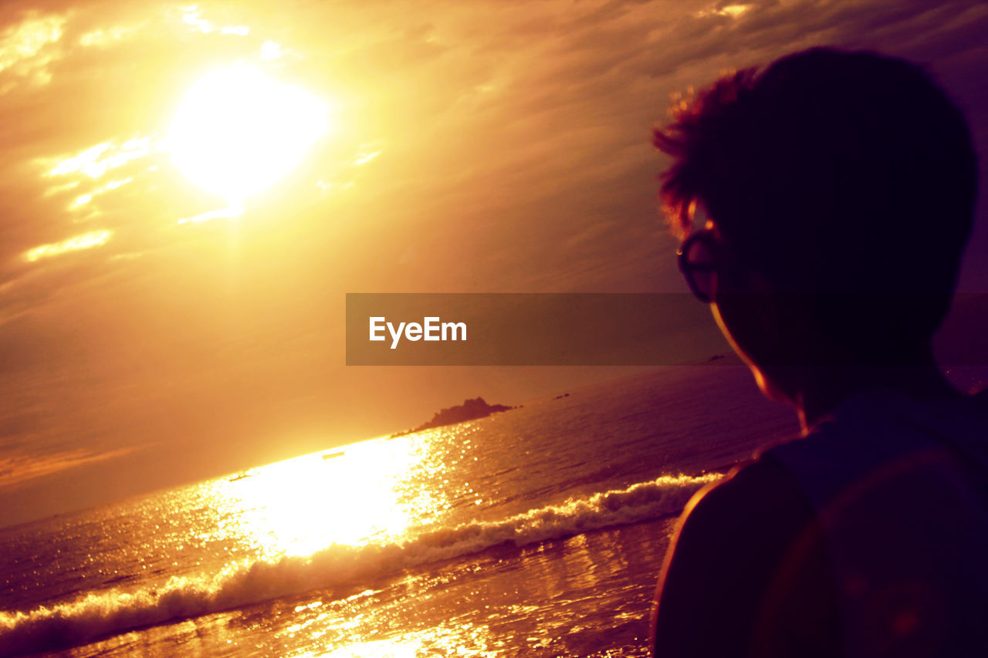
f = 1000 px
the eyeglasses depth estimate: 0.67 m
